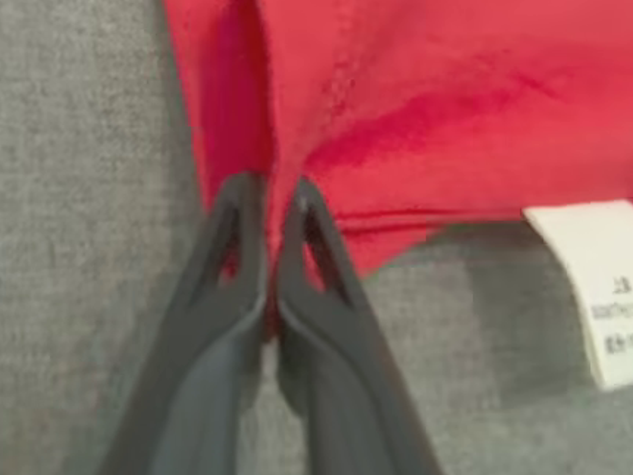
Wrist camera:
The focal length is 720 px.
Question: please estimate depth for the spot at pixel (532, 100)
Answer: 0.152 m

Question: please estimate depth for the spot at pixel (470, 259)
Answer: 0.136 m

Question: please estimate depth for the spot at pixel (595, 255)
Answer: 0.126 m

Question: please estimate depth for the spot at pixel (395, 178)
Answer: 0.128 m

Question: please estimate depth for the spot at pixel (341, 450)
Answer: 0.068 m

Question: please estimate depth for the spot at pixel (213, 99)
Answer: 0.116 m

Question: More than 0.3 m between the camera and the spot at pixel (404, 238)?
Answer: no

